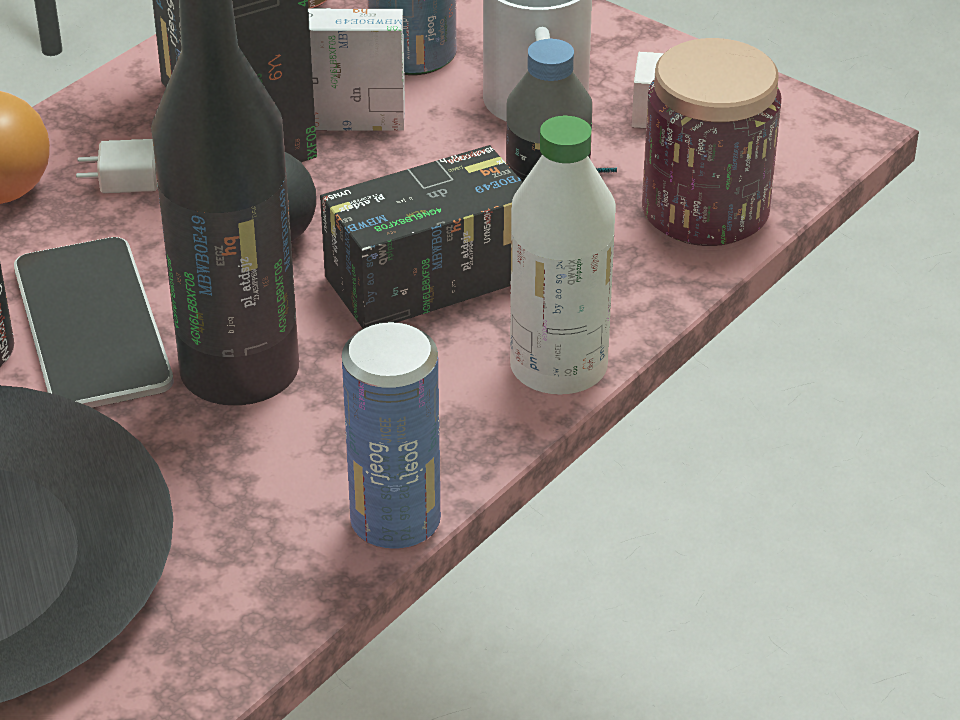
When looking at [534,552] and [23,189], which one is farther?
[534,552]

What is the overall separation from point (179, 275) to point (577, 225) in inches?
9.45

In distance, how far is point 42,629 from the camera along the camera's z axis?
1.24 meters

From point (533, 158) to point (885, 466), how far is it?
1049 mm

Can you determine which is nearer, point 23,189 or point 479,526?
point 479,526

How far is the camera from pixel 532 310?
1367mm

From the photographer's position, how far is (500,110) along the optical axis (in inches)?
64.07

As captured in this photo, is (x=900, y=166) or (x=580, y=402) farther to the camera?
(x=900, y=166)

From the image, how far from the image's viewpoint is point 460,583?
7.504ft

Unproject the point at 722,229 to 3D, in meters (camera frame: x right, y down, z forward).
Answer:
(0.162, -0.087, 1.502)

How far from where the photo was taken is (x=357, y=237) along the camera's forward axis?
1.41 m

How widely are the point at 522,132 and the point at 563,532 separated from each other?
93.2 cm

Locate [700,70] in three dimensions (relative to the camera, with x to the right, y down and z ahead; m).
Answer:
(0.145, -0.190, 1.470)

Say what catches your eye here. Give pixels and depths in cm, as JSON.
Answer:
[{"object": "bottle", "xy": [561, 265], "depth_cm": 133.7}, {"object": "charger", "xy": [123, 166], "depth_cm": 154.8}]

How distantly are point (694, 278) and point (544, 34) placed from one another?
0.685 ft

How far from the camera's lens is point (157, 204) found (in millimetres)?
1554

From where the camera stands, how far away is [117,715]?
3.961 ft

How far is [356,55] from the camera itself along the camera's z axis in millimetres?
1578
